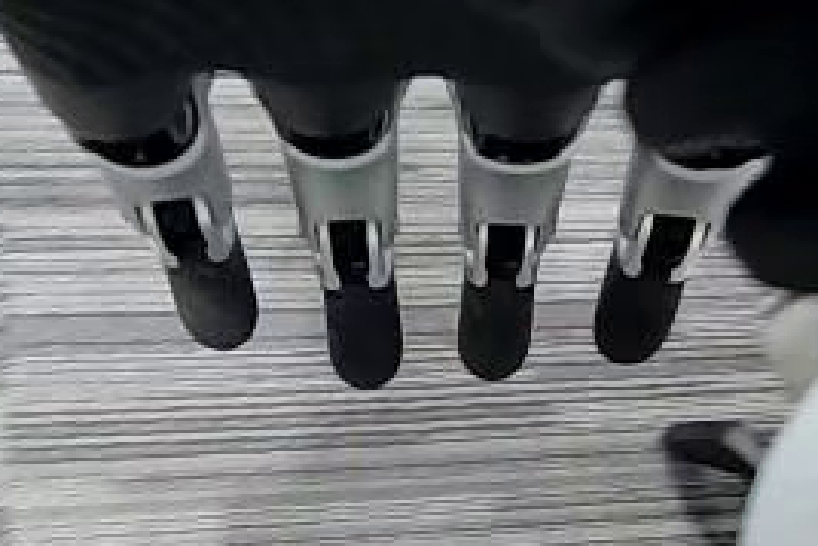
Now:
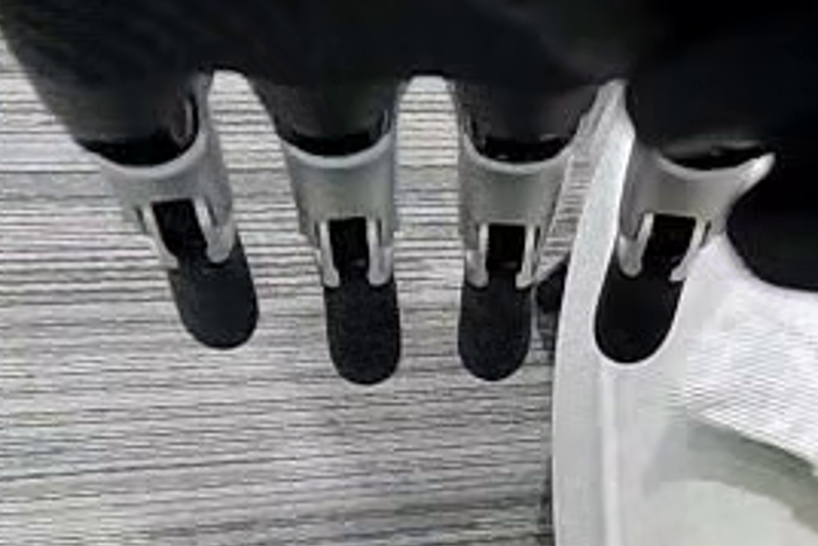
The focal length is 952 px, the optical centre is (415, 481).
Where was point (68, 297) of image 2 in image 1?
[192, 441]
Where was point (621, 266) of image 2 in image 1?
on the gripper
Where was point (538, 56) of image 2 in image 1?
on the gripper
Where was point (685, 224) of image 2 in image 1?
on the gripper
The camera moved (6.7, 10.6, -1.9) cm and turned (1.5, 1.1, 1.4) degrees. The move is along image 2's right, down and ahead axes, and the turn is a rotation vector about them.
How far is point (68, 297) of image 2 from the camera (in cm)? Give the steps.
Same point in image 1: (192, 441)
Lens distortion: small
With the camera's turn undone = (192, 441) rotated by (-1.5, -1.1, -1.4) degrees = (172, 472)
Parallax in y = 472 − 297 = 175 px
Pixels from centre = 472 − 481 = -9 px
Depth = (focal length × move down − pixels from centre × move ahead) ÷ parallax = (952 × 10.6 − (-9) × (-1.9)) ÷ 175 = (10091.2 − 17.1) ÷ 175 = 10074.1 ÷ 175 = 57.6 cm
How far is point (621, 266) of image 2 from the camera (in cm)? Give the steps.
Same point in image 1: it moves with the camera, so can't triangulate
Estimated depth ≈ 16.0 cm
